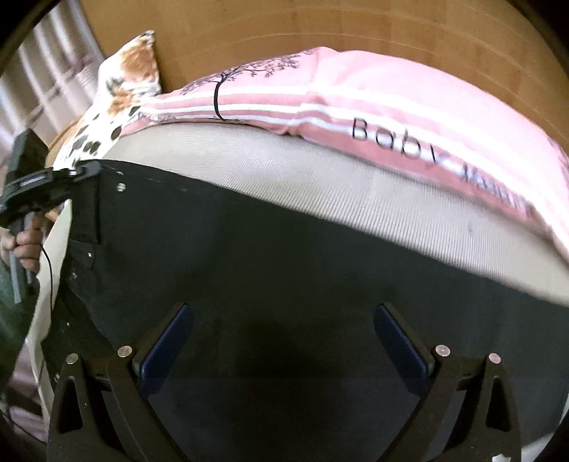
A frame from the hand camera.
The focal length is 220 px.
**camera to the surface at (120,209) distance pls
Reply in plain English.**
The estimated depth of the surface at (120,209) from the camera is 23.7 centimetres.

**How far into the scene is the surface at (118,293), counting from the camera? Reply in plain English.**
The distance between the lens and the surface at (118,293) is 17.8 centimetres.

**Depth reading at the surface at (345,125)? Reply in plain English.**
From the viewpoint of this photo, the surface at (345,125) is 18.4 centimetres away.

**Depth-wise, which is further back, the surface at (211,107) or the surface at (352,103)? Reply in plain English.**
Of the surface at (211,107) and the surface at (352,103), the more remote from the camera is the surface at (211,107).

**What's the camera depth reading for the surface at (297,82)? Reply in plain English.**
From the viewpoint of this photo, the surface at (297,82) is 18.5 centimetres away.

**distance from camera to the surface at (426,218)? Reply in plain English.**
From the look of it, the surface at (426,218) is 17.2 centimetres from the camera.

